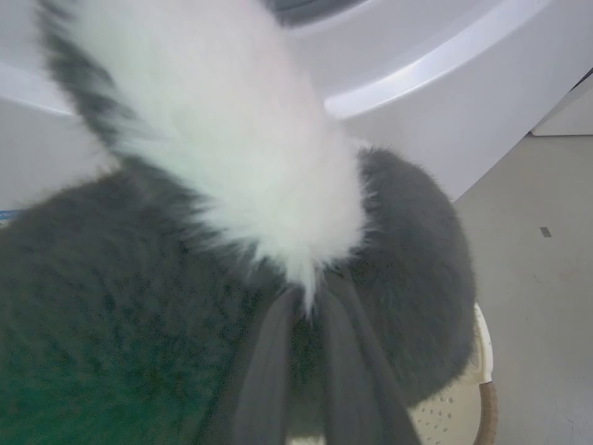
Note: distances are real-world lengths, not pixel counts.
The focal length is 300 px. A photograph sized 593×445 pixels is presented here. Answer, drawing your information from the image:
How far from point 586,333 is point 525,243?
0.159m

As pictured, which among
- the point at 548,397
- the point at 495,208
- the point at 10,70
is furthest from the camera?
the point at 495,208

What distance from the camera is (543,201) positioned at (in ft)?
1.771

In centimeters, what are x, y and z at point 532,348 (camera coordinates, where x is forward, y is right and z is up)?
(41.6, 34.2, -18.4)

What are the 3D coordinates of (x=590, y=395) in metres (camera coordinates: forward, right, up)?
(0.391, 0.415, -0.246)

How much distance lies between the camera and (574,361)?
411 millimetres

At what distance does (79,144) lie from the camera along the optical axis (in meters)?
0.254

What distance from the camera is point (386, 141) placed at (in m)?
0.291

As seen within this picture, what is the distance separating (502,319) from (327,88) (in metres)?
0.423

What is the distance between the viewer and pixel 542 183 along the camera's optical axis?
0.557 m

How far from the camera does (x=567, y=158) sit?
59.2 cm

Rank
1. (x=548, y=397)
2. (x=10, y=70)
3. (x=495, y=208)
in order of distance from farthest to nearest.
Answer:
(x=495, y=208), (x=548, y=397), (x=10, y=70)

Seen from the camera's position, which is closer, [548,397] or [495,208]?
[548,397]

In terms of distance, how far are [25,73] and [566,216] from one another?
30.19 inches

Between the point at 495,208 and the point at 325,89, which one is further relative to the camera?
the point at 495,208

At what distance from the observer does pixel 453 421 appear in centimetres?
26.9

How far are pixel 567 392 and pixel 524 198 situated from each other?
32.2 centimetres

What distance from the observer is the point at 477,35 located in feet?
0.675

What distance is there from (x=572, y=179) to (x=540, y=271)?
0.249 m

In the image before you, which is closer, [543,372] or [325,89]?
[325,89]

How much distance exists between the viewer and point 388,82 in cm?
23.9

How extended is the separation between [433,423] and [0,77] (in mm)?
447

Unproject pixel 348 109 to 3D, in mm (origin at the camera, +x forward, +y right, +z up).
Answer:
(250, 43, 95)
